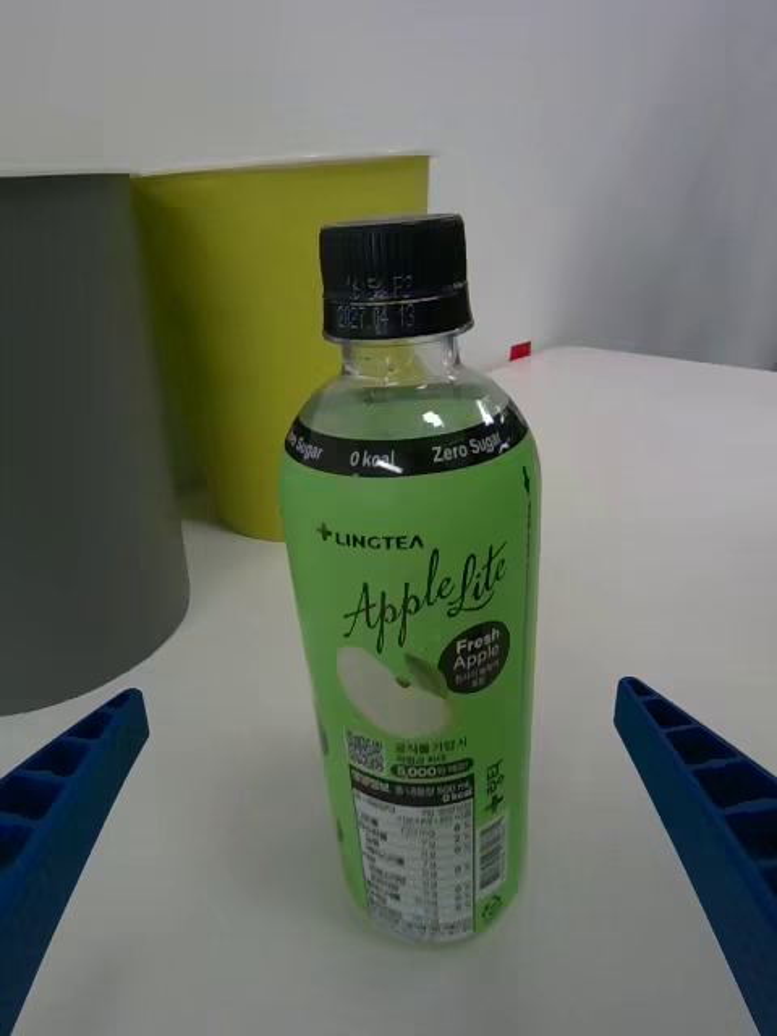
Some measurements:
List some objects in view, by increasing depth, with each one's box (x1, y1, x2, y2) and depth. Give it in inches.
1. green plastic bottle: [282, 215, 539, 942]; 4.9 in
2. gray bin: [0, 175, 189, 714]; 11.9 in
3. yellow-green bin: [134, 155, 429, 541]; 13.2 in
4. small red object: [510, 342, 531, 361]; 31.2 in

